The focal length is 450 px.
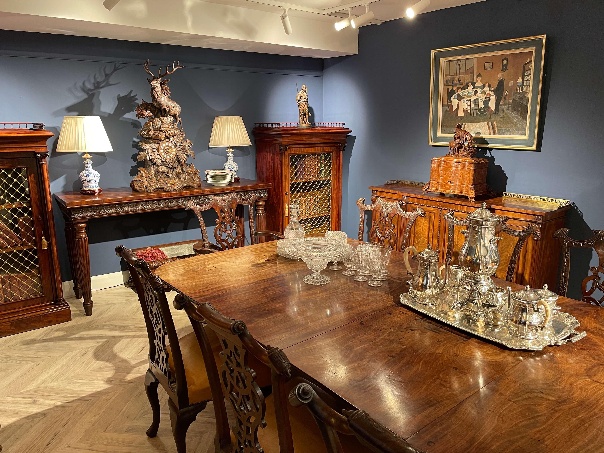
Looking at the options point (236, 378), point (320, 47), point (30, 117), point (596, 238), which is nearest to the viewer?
point (236, 378)

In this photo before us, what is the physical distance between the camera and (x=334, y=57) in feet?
17.1

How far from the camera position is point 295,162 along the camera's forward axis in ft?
15.5

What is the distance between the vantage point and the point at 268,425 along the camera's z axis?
1.56 meters

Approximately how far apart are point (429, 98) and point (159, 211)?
286 centimetres

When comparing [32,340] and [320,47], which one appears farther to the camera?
[320,47]

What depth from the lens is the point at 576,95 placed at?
3332mm

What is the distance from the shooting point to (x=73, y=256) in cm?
384

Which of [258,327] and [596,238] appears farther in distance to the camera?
[596,238]

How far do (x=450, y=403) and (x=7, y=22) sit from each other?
383 cm

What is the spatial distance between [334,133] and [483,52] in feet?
5.33

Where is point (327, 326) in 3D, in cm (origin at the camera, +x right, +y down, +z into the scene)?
(10, 38, 170)

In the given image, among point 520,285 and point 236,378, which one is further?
point 520,285

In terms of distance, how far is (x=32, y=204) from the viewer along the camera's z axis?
335 centimetres

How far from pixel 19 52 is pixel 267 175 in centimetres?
239

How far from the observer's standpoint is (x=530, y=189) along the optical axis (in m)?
3.68

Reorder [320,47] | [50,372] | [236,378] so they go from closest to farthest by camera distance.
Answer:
[236,378], [50,372], [320,47]

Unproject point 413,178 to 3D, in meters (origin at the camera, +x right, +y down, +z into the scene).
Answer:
(1.14, -0.49, 4.58)

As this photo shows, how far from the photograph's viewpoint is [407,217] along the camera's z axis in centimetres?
286

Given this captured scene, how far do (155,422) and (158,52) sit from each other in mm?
3320

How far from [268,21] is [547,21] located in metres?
2.34

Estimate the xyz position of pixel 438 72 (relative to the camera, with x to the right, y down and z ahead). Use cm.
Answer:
(127, -144, 417)

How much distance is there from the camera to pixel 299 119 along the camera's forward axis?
4824 millimetres
